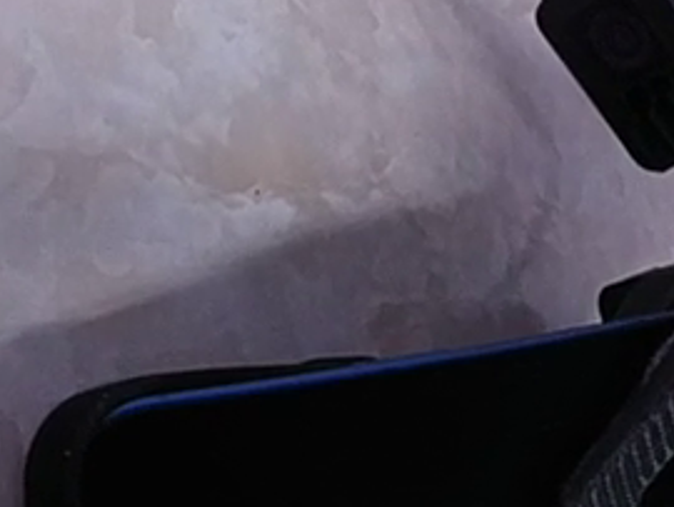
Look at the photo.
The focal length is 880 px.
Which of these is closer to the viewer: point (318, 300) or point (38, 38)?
point (38, 38)
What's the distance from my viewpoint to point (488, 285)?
20.8 cm
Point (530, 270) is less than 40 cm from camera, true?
yes
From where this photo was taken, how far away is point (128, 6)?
14.3 cm
